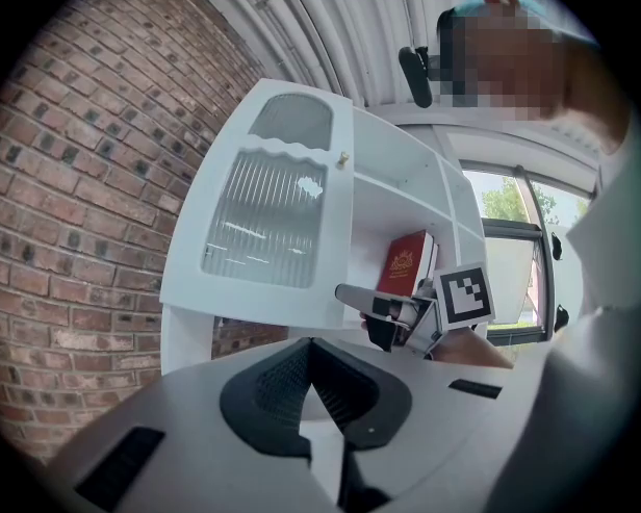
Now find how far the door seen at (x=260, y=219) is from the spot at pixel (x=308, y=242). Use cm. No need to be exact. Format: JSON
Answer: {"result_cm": 9}
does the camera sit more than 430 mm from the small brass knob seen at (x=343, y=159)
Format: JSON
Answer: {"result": false}
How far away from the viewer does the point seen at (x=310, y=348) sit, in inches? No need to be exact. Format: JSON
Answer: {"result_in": 4}
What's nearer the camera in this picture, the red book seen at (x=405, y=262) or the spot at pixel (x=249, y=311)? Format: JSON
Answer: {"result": "spot at pixel (x=249, y=311)"}
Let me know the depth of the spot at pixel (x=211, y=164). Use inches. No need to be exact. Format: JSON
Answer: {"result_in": 9}
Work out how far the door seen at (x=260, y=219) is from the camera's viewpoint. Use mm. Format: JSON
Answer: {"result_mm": 248}
